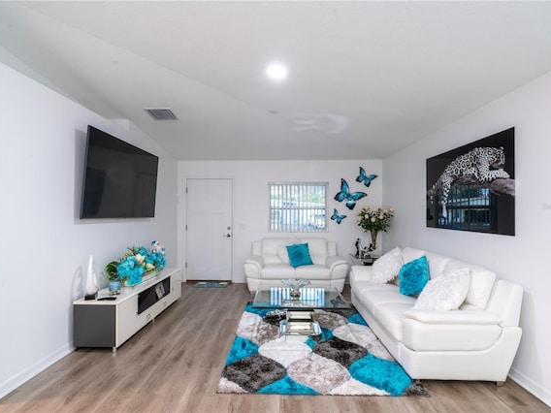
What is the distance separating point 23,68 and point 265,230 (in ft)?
13.3

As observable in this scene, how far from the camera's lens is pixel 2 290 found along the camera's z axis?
7.10 ft

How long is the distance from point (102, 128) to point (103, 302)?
1.90 meters

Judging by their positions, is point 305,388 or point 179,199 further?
point 179,199

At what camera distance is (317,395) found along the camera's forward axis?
222 centimetres

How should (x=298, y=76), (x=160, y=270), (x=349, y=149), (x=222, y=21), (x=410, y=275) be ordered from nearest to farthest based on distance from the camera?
(x=222, y=21), (x=298, y=76), (x=410, y=275), (x=160, y=270), (x=349, y=149)

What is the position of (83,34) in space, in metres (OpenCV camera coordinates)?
(-1.62, -1.45, 2.55)

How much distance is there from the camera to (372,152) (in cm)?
529

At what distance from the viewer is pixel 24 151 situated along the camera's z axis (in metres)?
2.36

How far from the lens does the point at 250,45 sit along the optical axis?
2.39 meters

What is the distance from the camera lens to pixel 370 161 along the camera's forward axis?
5767 mm

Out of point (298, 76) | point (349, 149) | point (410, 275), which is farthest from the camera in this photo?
point (349, 149)

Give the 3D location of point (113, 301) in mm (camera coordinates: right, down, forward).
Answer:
(-1521, 890, 2848)

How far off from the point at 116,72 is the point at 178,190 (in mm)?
2999

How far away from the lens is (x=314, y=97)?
10.7ft

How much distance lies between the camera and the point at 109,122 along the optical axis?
3529 mm

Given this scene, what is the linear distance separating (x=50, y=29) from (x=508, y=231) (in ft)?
13.7

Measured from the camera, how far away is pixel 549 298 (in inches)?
87.2

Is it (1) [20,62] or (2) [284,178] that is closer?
(1) [20,62]

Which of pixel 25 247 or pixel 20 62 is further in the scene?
pixel 20 62

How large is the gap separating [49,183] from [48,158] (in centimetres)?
22

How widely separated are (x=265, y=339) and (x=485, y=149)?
8.95 ft

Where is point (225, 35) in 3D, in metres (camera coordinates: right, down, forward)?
(-0.38, -1.28, 2.29)
